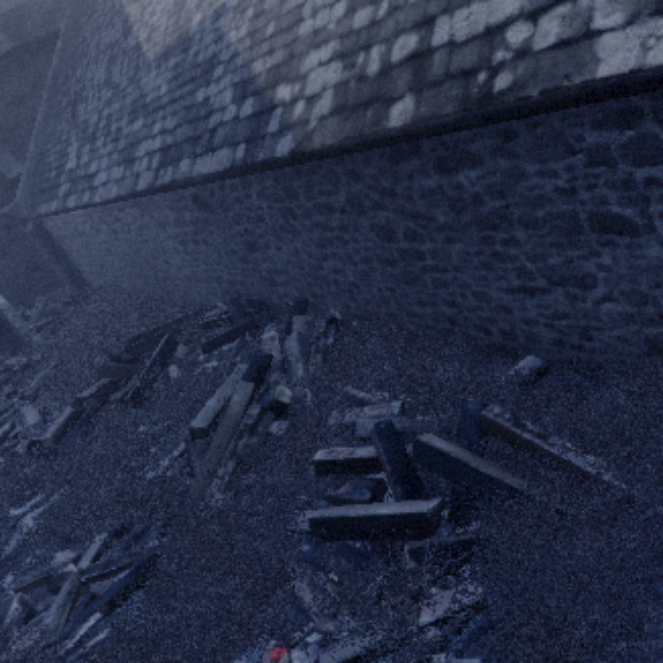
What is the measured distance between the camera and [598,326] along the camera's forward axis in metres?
5.50

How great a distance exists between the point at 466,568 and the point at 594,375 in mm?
2054

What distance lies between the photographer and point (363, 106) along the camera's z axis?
6.00 m

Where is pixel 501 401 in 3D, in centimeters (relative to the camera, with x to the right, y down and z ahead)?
(158, 63, 588)

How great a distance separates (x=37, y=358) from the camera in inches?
630

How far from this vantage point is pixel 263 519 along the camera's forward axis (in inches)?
245

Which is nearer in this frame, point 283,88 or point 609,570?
point 609,570

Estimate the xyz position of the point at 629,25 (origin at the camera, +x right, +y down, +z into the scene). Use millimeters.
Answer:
(1829, -1879, 3660)

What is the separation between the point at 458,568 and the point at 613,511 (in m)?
1.21

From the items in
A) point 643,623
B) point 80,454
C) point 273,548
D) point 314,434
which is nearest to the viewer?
point 643,623

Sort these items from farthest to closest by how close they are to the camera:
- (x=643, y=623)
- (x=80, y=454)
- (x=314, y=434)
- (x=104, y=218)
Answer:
(x=104, y=218), (x=80, y=454), (x=314, y=434), (x=643, y=623)

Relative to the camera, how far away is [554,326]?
5.95 meters

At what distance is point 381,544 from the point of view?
17.9 ft

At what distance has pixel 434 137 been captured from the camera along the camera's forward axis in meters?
5.54

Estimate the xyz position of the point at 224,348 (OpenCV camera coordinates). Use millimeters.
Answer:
(-1717, 246, 11307)

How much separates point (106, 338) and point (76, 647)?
27.9ft

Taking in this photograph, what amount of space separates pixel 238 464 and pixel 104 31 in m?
13.1

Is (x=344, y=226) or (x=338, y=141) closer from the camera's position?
(x=338, y=141)

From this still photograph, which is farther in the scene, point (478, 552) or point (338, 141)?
point (338, 141)

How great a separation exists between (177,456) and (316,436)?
105 inches

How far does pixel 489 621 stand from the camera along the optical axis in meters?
4.21

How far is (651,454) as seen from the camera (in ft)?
14.8

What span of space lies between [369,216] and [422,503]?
3.24 meters
